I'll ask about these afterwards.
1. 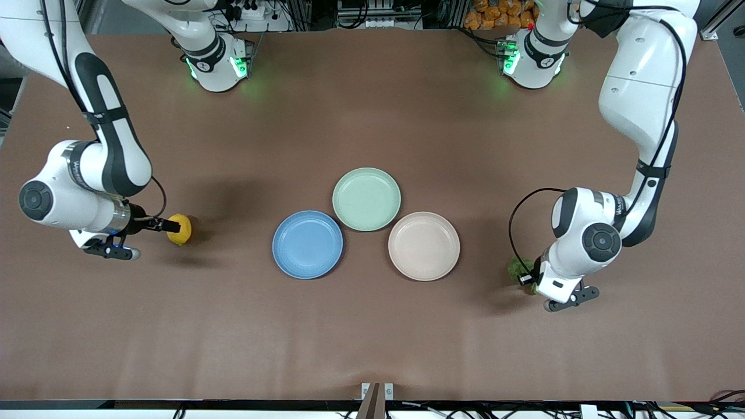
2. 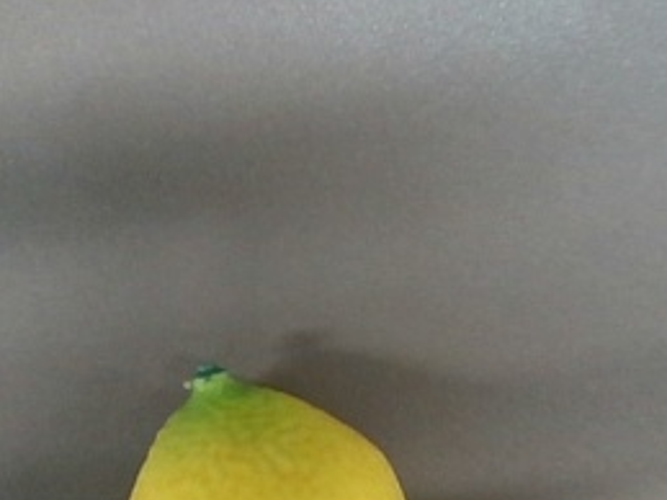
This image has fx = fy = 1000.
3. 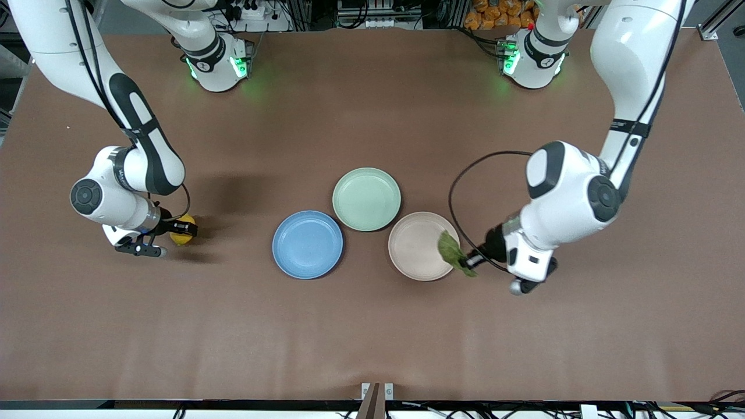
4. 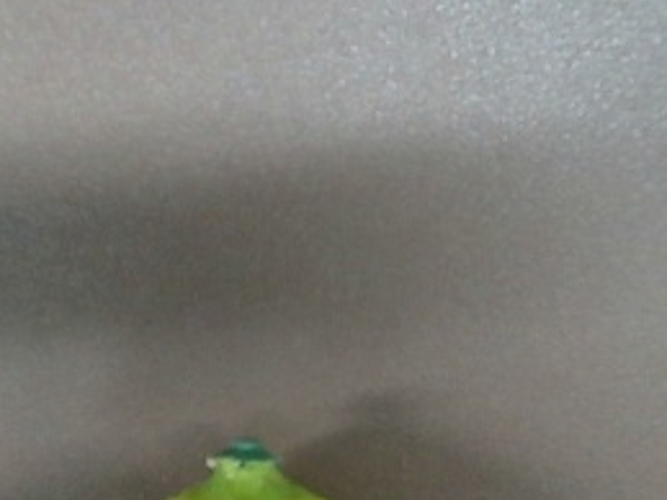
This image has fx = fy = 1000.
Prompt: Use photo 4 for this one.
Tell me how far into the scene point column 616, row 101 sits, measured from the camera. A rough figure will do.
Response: 6 in.

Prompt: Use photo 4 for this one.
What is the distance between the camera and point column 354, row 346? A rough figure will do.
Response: 6 in.

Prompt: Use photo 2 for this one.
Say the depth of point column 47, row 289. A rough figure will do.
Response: 9 in.

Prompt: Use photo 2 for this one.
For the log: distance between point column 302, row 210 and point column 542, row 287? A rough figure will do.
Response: 2 in.

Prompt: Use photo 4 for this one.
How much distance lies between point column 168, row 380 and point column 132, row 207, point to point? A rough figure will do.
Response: 1 in.

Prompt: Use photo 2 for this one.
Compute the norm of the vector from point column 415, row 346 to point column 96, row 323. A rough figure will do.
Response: 3 in.

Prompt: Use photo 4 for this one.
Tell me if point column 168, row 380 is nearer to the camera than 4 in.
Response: Nope.

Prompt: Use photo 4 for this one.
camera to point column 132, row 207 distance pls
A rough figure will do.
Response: 6 in.

